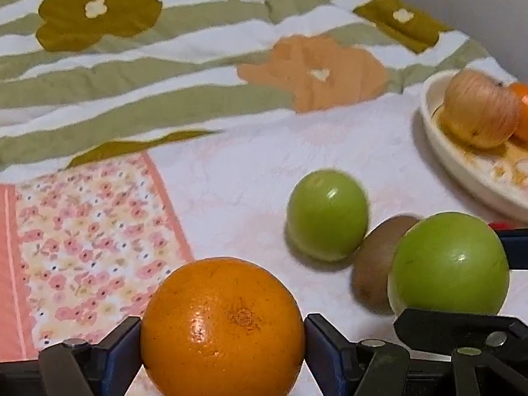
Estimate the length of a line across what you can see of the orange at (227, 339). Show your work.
True size ~ 5.4 cm
Edges: (140, 339), (304, 339)
Size in the image = 304 - 140 = 164 px
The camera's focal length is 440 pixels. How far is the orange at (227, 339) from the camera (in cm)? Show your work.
Distance = focal length * true size / size in the image = 440 * 5.4 / 164 = 14.5 cm
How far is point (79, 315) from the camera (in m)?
0.242
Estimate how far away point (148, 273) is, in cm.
26.4
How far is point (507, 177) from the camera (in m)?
0.326
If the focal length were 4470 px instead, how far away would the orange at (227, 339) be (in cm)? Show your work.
Distance = focal length * true size / size in the image = 4470 * 5.4 / 164 = 147.2 cm
